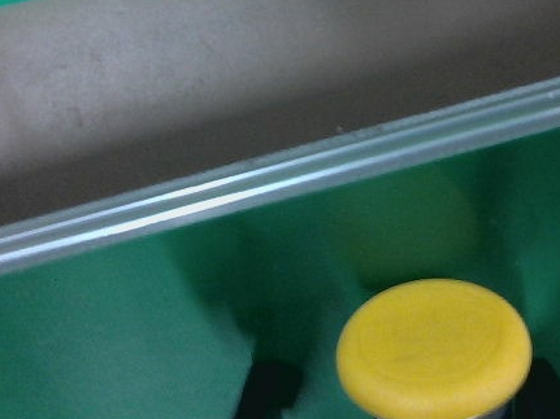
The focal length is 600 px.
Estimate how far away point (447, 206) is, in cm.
13.3
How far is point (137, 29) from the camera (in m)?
0.184
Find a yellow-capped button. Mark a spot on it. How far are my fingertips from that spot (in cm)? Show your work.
Where the fingertips would meet: pixel (396, 391), depth ≈ 16.0 cm
Yellow-capped button: pixel (434, 352), depth ≈ 12.5 cm
Forward = object depth - fingertip depth = 12.5 - 16.0 = -3.5 cm
Right of the fingertips ≈ 0.5 cm
Down from the fingertips ≈ -2.1 cm
Distance = sqrt(forward^2 + right^2 + down^2) = sqrt((-3.5)^2 + 0.5^2 + (-2.1)^2) = 4.1 cm
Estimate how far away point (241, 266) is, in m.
0.136
